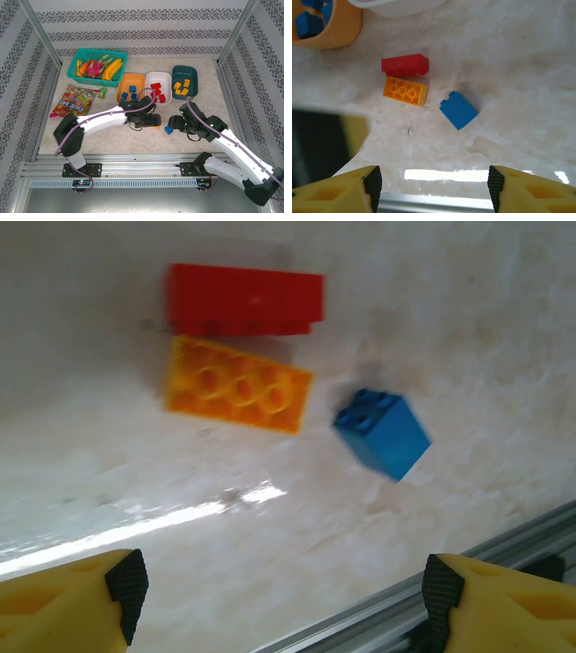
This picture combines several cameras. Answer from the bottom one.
Does the extended centerline of the gripper come within 5 centimeters of the red brick near 243,300? No
What's the hand-relative offset to the orange brick near 238,396 in centimeters? Go 2.0 centimeters to the left, 2.0 centimeters up and 7.9 centimeters forward.
Align with the small blue brick near 382,432: left or right? Pretty sure it's right.
